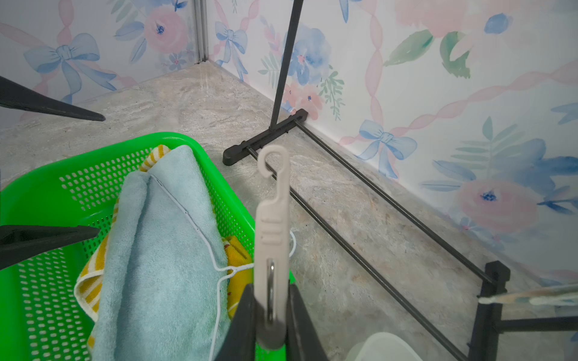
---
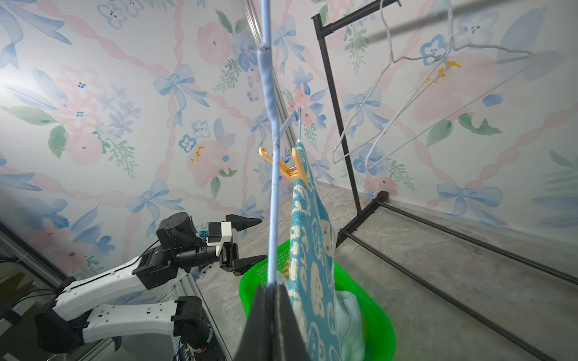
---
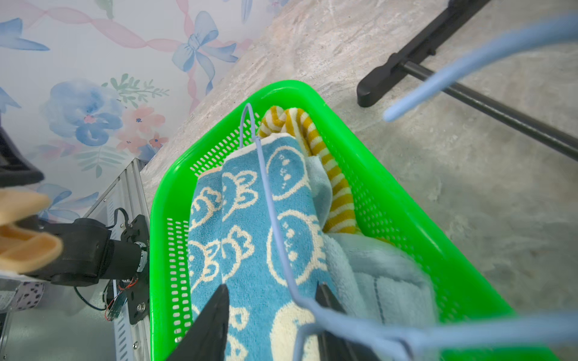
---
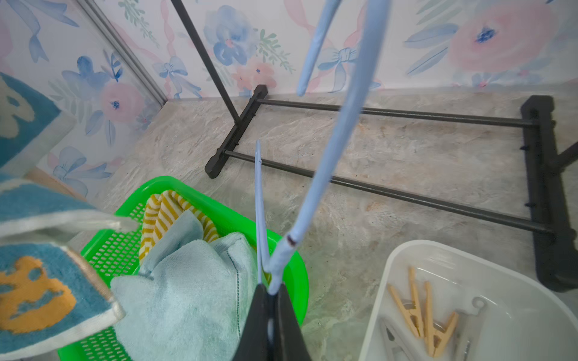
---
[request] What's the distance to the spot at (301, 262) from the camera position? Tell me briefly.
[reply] Somewhere near 24.6 cm.
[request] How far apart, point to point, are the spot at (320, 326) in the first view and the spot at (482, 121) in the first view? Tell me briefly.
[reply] Looks like 49.2 cm.
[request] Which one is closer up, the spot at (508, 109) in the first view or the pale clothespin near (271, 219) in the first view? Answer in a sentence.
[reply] The pale clothespin near (271, 219) in the first view sits closer.
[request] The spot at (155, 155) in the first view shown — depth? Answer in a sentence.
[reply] That's 33.8 cm.
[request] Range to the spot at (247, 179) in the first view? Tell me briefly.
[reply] Looks like 46.4 cm.
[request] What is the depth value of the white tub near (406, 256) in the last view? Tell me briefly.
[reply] About 26.9 cm.
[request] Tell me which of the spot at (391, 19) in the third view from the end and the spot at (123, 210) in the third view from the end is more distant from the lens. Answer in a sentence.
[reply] The spot at (123, 210) in the third view from the end is deeper.
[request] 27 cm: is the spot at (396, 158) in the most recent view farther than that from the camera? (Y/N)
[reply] Y.
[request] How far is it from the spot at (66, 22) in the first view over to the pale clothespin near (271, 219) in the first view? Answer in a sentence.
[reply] I get 69.8 cm.
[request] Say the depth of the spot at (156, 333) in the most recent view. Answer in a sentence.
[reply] That's 23.4 cm.
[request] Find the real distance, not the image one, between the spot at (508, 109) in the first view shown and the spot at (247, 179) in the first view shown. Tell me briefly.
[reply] Somewhere around 52.8 cm.
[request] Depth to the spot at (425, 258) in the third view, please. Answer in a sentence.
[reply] It's about 13.3 cm away.
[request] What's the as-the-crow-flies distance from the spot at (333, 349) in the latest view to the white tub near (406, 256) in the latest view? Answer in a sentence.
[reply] I'd say 15.2 cm.
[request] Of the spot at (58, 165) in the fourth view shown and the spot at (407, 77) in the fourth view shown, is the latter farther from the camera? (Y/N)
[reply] N.
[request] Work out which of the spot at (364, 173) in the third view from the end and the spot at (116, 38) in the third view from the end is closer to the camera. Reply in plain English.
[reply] The spot at (116, 38) in the third view from the end, by the look of it.
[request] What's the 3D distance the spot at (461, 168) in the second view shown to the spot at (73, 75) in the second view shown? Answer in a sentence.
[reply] My estimate is 112.3 cm.
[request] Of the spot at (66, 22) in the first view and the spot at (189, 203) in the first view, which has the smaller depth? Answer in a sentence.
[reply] The spot at (189, 203) in the first view is nearer.
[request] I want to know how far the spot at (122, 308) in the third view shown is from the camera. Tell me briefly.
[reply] Estimated at 37.2 cm.
